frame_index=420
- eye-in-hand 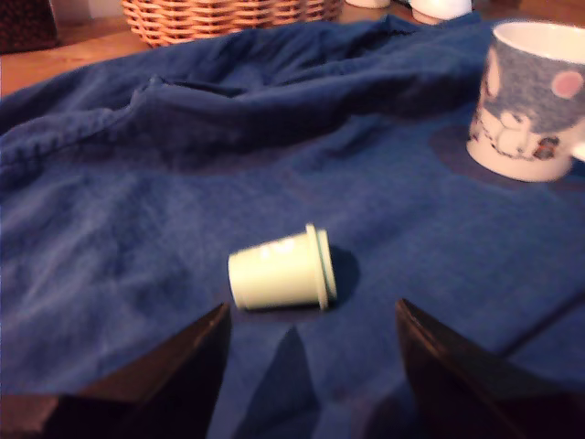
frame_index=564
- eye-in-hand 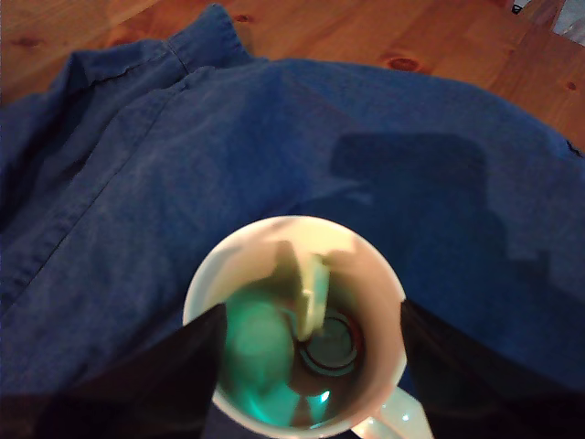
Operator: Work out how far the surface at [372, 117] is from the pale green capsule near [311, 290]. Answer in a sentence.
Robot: My estimate is 0.140 metres.
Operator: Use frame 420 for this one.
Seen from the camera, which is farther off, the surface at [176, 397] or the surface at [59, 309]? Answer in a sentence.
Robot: That's the surface at [59, 309].
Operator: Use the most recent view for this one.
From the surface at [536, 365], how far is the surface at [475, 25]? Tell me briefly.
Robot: Straight line: 0.325 metres.
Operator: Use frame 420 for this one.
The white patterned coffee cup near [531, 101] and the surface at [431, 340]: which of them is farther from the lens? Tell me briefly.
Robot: The white patterned coffee cup near [531, 101].
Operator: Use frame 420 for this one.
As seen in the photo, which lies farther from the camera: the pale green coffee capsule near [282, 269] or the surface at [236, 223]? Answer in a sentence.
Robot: The surface at [236, 223] sits farther back.
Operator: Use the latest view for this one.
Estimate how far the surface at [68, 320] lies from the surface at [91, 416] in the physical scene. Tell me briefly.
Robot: Around 0.127 metres, point to point.
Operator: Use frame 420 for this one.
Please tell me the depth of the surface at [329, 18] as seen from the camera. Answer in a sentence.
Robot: It's about 0.403 metres away.
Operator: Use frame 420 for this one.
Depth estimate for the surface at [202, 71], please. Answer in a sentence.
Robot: The depth is 0.307 metres.
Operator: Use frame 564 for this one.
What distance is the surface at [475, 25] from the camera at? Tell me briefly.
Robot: Around 0.400 metres.
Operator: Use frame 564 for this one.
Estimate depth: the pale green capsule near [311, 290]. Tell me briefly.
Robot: About 0.181 metres from the camera.
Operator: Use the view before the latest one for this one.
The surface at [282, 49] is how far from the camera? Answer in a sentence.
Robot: The depth is 0.353 metres.
